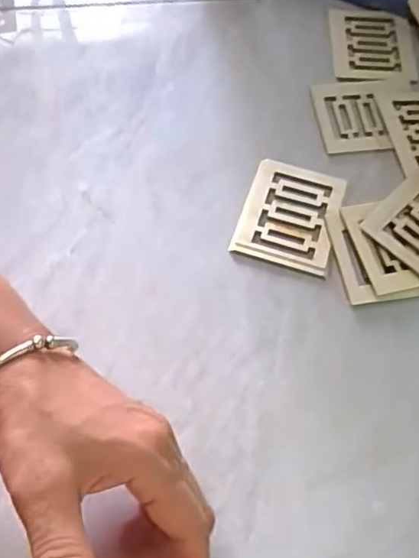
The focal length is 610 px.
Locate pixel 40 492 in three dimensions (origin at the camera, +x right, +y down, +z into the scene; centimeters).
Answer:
(-6.4, 8.2, 23.4)

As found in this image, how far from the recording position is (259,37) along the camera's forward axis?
1.632 ft

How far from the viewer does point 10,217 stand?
1.323ft

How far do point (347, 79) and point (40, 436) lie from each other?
360 mm

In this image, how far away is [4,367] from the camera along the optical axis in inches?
10.32

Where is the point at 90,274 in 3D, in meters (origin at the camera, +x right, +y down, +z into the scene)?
(-0.075, -0.003, 0.388)

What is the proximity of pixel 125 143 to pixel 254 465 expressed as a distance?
0.240 metres

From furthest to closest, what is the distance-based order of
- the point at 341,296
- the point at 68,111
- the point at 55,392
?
the point at 68,111, the point at 341,296, the point at 55,392

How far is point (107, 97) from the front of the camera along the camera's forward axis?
45.9cm

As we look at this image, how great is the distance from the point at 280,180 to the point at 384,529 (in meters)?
0.230

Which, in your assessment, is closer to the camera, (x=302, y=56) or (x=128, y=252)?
(x=128, y=252)

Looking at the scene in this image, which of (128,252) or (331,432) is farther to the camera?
(128,252)

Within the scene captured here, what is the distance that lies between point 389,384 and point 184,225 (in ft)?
0.542

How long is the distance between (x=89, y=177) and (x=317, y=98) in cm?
18.0

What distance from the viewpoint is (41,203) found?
40.6 centimetres

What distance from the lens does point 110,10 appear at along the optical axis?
0.505 metres

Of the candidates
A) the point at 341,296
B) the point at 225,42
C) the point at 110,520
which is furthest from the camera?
the point at 225,42

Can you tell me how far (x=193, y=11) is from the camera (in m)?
0.507

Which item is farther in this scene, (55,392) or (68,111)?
(68,111)

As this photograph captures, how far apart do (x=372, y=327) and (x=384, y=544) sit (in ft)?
0.405

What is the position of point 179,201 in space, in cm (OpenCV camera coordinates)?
(-2.0, -5.3, 41.2)

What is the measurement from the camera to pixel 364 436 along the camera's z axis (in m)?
0.338

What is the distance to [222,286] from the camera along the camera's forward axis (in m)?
0.387
